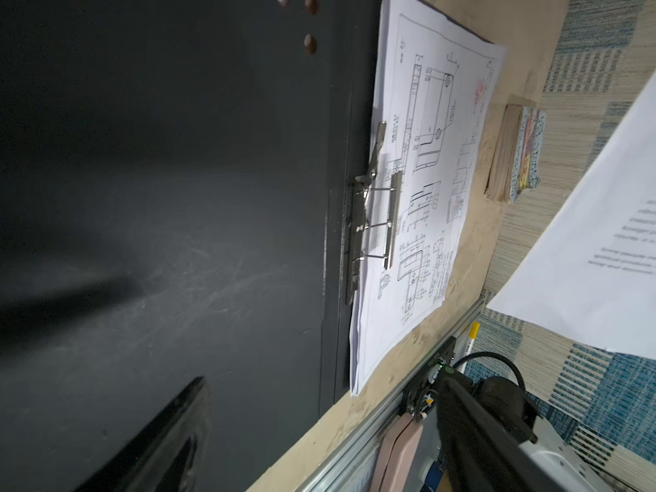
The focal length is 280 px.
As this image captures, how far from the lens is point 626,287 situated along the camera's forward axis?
0.173m

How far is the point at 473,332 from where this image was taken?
659 millimetres

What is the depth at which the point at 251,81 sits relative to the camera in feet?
0.384

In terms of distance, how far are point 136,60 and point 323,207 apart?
0.104m

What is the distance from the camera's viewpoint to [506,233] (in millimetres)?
641

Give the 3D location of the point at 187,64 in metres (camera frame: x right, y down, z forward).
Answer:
(-0.051, -0.062, 0.100)

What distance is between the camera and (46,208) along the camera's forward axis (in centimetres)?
8.7

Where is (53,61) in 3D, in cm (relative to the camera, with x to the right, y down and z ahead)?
(-7.8, -4.9, 7.9)

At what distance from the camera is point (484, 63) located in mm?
276

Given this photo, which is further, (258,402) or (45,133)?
(258,402)

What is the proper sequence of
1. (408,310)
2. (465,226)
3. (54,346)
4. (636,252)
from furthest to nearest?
(465,226) > (408,310) > (636,252) > (54,346)

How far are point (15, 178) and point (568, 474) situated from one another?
0.572 metres

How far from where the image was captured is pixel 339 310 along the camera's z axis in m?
0.216

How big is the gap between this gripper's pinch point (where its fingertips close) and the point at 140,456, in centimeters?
5.3

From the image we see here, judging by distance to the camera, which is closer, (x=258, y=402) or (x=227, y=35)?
(x=227, y=35)

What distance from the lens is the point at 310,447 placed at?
0.251 meters

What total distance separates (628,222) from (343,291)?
0.175 metres

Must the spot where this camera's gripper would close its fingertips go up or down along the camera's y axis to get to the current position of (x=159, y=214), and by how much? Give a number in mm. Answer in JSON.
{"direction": "up", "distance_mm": 60}

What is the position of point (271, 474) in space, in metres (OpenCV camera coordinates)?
(-0.043, 0.165, 0.218)

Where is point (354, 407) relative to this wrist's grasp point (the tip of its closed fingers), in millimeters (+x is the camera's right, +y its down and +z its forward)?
(27, 111, 200)

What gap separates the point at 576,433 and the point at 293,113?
895 millimetres

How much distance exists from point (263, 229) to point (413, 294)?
22.7 centimetres

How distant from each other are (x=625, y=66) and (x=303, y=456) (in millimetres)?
788

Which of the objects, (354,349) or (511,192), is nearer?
(354,349)

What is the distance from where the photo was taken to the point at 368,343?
0.268 metres

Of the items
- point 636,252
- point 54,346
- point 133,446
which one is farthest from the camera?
point 636,252

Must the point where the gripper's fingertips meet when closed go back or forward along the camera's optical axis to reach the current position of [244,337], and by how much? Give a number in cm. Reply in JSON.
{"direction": "forward", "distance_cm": 6.2}
